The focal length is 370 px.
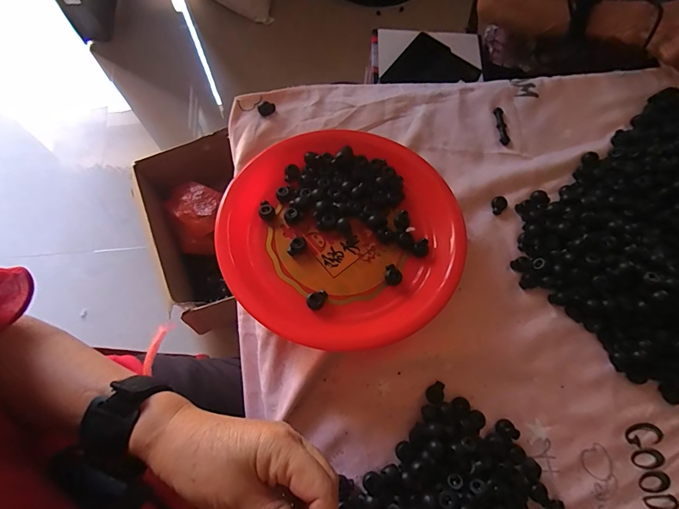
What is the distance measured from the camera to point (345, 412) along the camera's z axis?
37.5 centimetres

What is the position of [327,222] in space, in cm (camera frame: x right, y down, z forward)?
(-1.3, -3.6, 40.8)

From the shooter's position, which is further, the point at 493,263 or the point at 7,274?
the point at 493,263

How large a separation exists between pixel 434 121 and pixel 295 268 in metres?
0.271

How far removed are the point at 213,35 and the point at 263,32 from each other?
0.162 m

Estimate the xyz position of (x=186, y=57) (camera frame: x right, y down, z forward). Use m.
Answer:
(-0.500, -0.642, 1.197)

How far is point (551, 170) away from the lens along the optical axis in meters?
0.467

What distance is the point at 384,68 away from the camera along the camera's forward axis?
2.253ft

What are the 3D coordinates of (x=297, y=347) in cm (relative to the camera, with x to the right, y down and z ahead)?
(-4.4, 9.9, 39.1)

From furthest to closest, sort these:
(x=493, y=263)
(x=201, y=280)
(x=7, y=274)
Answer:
(x=201, y=280) → (x=493, y=263) → (x=7, y=274)

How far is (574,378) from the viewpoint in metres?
0.393

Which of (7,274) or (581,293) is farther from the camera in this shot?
(581,293)

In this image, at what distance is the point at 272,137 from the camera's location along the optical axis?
459 millimetres

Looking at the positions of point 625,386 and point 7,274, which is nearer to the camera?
point 7,274

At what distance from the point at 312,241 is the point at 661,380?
0.399 metres

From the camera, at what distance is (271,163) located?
1.412 feet

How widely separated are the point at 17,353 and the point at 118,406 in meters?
0.090

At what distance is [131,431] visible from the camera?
253mm

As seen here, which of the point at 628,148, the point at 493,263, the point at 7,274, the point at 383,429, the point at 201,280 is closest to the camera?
the point at 7,274

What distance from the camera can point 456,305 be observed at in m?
0.414

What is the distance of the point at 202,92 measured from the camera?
1318mm

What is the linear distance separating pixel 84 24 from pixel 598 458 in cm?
143.7

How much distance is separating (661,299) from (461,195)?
0.756ft
